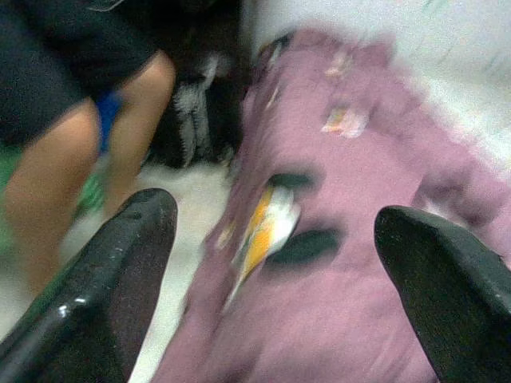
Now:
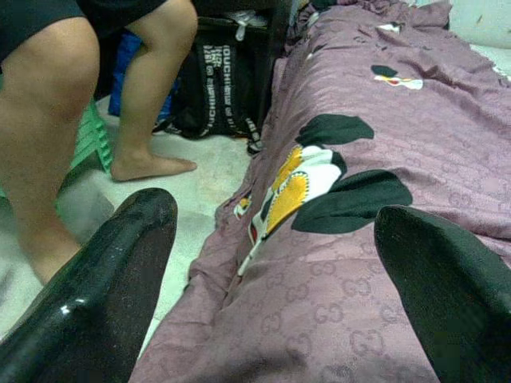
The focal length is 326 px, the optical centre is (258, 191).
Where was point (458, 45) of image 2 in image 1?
[393, 85]
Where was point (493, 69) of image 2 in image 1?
[420, 108]
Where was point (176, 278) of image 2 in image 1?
[173, 306]
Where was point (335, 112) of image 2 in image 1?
[288, 170]
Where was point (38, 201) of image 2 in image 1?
[51, 254]
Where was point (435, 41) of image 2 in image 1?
[374, 82]
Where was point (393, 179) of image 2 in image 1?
[327, 229]
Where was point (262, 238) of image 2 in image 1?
[243, 276]
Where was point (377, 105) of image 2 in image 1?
[322, 159]
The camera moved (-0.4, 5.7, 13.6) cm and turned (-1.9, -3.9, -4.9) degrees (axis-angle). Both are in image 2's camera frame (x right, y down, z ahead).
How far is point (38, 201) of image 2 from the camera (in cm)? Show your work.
Same point in image 1: (51, 254)
Lens distortion: small
Without the rotation = (51, 254) rotated by (1.9, 3.9, 4.9) degrees = (78, 224)
Parallax in x = 78 − 38 = 40 px
Pixels from centre = 78 − 258 = -180 px
Depth = (focal length × move right − pixels from centre × move ahead) / parallax = (326 × (-0.4) − (-180) × 13.6) / 40 = (-130.4 − (-2448)) / 40 = 2317.6 / 40 = 57.9 cm
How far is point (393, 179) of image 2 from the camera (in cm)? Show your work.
Same point in image 1: (327, 229)
Lens distortion: small
Without the rotation = (327, 229) rotated by (1.9, 3.9, 4.9) degrees = (347, 225)
Parallax in x = 347 − 393 = -46 px
Pixels from centre = 347 − 258 = 89 px
Depth = (focal length × move right − pixels from centre × move ahead) / parallax = (326 × (-0.4) − 89 × 13.6) / (-46) = (-130.4 − 1210.4) / (-46) = -1340.8 / (-46) = 29.1 cm
